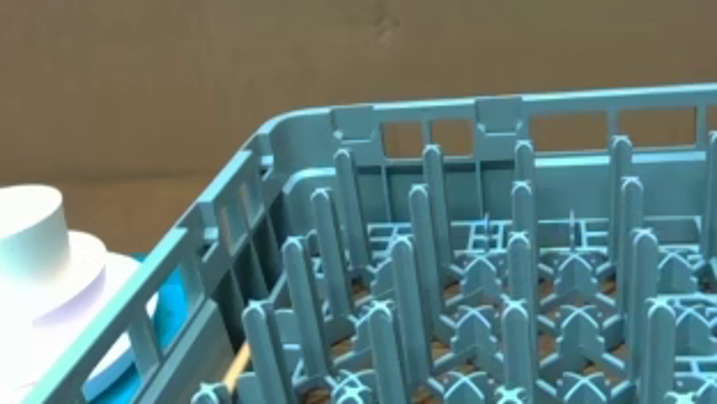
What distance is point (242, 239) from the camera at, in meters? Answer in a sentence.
The distance between the lens and point (242, 239) is 0.426 m.
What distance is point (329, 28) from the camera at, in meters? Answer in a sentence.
The distance between the lens and point (329, 28) is 0.615 m.
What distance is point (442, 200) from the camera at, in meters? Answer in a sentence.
The distance between the lens and point (442, 200) is 0.474 m.
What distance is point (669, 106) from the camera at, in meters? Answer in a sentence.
The distance between the lens and point (669, 106) is 0.448 m.
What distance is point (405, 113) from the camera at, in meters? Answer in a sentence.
The distance between the lens and point (405, 113) is 0.483 m.
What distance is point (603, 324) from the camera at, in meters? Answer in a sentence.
The distance between the lens and point (603, 324) is 0.381 m.
